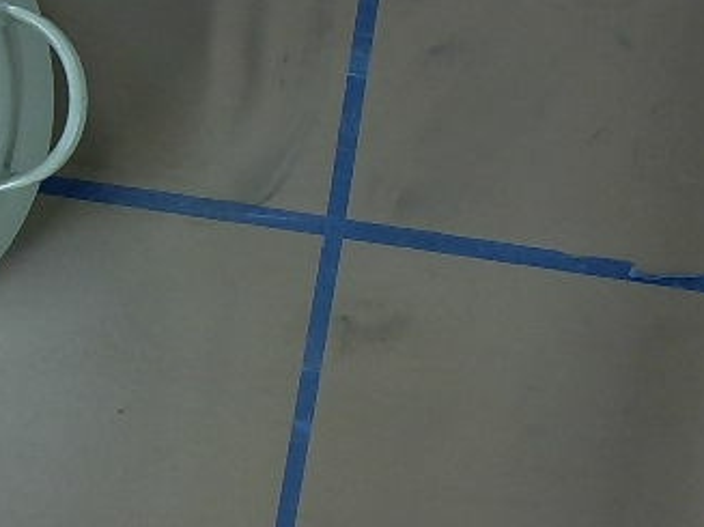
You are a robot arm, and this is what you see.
From this vantage point, how far off is the spot at (130, 132)? A rough figure will do.
roughly 49 centimeters
Looking at this photo, what's the depth of the spot at (3, 431)? A rough figure will do.
roughly 51 centimeters
Checking: how far is the spot at (384, 95) from my camera right now? A rough figure will do.
roughly 49 centimeters
what depth is the spot at (625, 72) at
A rough figure will do.
roughly 50 centimeters
Check: the spot at (448, 334) nearer than 80 centimeters to camera?
yep
The spot at (659, 95) is how far from the camera? A rough figure will do.
roughly 50 centimeters
How far is the spot at (649, 11) from me, looking through this camera? A rough figure will do.
roughly 49 centimeters
